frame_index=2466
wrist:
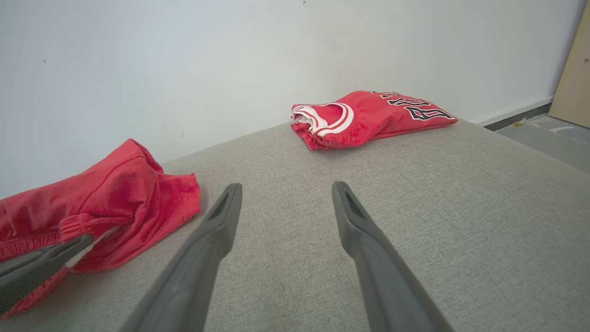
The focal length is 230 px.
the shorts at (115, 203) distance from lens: 21cm
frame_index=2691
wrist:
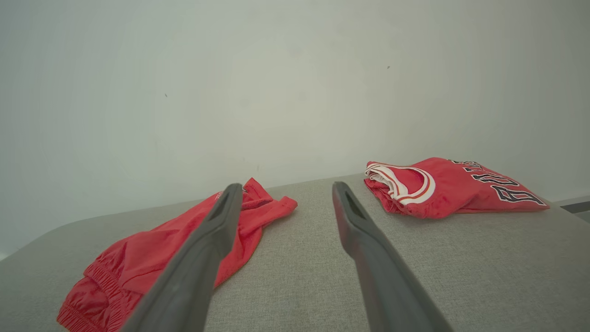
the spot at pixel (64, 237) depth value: 47cm
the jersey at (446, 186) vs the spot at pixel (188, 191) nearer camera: the jersey at (446, 186)
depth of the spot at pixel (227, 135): 61cm
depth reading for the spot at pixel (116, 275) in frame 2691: 26cm
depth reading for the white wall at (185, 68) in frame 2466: 50cm
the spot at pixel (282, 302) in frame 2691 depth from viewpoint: 23cm
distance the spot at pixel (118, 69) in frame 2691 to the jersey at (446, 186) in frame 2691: 78cm
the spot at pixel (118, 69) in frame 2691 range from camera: 56cm
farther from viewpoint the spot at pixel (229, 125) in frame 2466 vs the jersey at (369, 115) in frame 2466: the spot at pixel (229, 125) in frame 2466
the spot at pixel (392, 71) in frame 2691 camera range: 54cm
